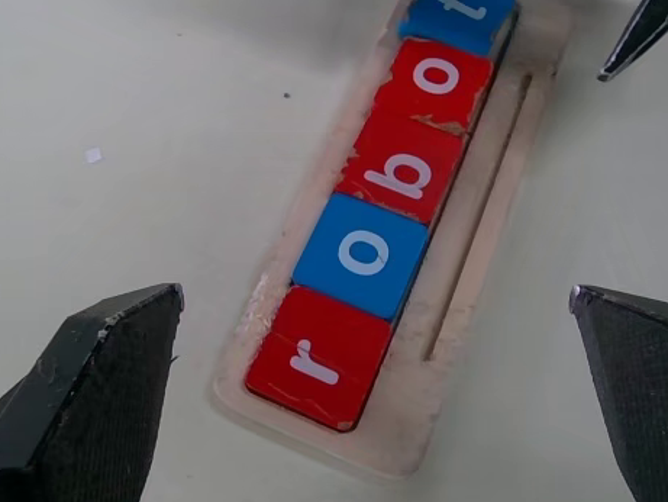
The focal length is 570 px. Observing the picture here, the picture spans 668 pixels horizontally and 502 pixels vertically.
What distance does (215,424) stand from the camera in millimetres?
158

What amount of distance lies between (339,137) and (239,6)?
0.070m

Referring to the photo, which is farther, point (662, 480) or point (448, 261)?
point (448, 261)

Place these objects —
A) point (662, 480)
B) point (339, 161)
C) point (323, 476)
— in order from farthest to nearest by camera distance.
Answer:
point (339, 161) > point (323, 476) > point (662, 480)

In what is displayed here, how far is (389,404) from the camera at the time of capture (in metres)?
0.156

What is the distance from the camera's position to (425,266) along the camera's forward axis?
170mm

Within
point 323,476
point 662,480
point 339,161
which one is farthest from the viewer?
point 339,161

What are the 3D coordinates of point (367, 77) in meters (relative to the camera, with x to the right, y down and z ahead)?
(0.011, -0.060, 0.199)

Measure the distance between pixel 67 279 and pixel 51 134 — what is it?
5.5cm

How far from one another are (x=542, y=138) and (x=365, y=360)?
0.096 metres

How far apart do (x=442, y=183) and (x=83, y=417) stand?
128 mm

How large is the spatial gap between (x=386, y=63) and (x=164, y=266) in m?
0.102

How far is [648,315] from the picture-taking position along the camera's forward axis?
7.9 centimetres

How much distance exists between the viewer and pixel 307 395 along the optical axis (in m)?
0.152

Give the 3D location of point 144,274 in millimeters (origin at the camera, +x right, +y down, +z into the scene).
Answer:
(-59, 8, 178)

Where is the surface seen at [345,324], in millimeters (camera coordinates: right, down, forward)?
(3, 20, 159)

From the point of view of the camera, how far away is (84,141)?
0.643 ft

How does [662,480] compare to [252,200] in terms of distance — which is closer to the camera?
[662,480]

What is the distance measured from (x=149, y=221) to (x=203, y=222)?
18 mm

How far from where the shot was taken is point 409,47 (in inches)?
7.30

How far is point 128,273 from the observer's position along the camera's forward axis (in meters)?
0.178

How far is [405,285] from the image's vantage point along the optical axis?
16.4 cm

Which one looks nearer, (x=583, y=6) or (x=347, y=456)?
(x=347, y=456)
